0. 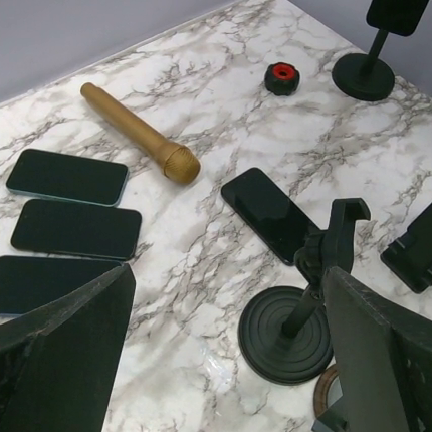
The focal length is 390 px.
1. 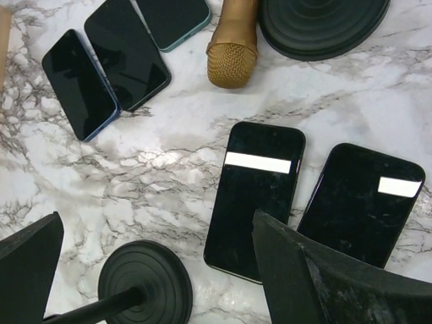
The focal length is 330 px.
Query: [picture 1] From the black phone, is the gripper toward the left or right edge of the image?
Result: left
